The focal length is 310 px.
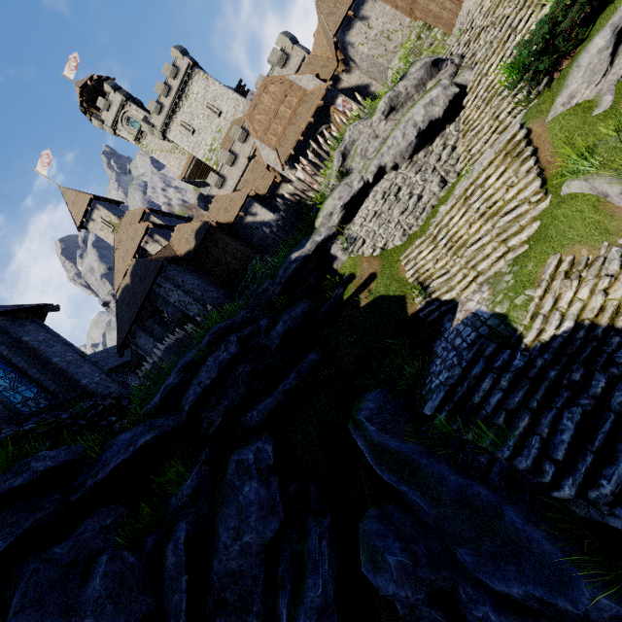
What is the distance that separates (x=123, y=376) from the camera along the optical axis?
102 feet

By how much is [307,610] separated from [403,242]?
12.4 metres

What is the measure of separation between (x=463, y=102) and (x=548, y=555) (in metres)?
15.4

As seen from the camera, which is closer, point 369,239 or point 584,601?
point 584,601

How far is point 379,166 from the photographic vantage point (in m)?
13.6

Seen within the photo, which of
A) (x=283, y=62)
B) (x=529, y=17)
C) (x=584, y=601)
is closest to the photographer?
(x=584, y=601)

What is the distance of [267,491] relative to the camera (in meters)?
8.21

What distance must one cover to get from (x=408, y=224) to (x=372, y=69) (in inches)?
615

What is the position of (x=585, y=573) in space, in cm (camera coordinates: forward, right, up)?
(438, 386, -370)

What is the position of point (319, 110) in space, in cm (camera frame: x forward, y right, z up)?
(2175, 58, 1404)

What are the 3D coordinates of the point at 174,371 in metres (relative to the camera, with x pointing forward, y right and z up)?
(10.77, -4.73, -2.10)

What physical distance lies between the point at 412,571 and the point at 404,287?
29.7ft

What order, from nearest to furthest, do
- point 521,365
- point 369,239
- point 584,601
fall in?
point 584,601 < point 521,365 < point 369,239

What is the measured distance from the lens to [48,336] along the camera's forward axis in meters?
13.2

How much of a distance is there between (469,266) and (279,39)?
3873cm

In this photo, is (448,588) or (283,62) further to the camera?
(283,62)

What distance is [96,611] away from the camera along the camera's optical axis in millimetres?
6535

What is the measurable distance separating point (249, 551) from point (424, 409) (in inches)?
216

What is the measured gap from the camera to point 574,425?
5.19 metres

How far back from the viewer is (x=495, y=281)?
8.41 m

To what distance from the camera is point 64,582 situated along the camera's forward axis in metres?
6.84

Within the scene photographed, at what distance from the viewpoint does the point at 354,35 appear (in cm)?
2042

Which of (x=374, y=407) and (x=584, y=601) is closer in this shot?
(x=584, y=601)
